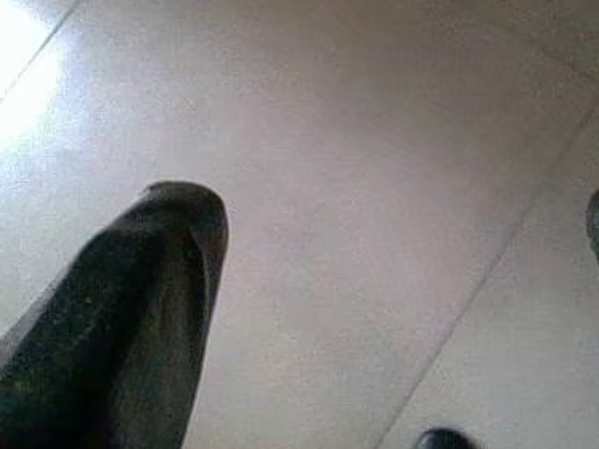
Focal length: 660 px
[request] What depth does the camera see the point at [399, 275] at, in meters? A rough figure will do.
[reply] 0.69m or so.
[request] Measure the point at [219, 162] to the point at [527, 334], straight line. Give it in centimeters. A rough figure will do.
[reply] About 38cm apart.
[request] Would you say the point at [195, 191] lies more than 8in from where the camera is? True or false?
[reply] False
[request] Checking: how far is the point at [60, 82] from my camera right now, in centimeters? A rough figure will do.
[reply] Roughly 82cm from the viewpoint.
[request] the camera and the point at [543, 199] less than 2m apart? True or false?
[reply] True
